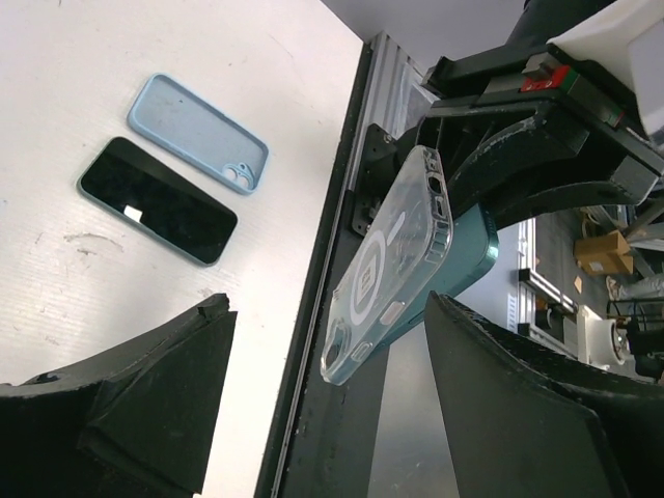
1. For a two-finger grasp, how wide is the black phone seen at x=126, y=181? Round it. Tell me briefly.
7 cm, roughly.
2. Find the distance between the blue case seen at x=169, y=114 and the camera. Round it. Tell me briefly.
About 43 cm from the camera.
3. In the real world, how long is the black phone seen at x=126, y=181? Round it. Tell me briefly.
I'd say 15 cm.
4. How long does the blue case seen at x=169, y=114 measure from end to end? Round it. Tell me briefly.
It's about 15 cm long.
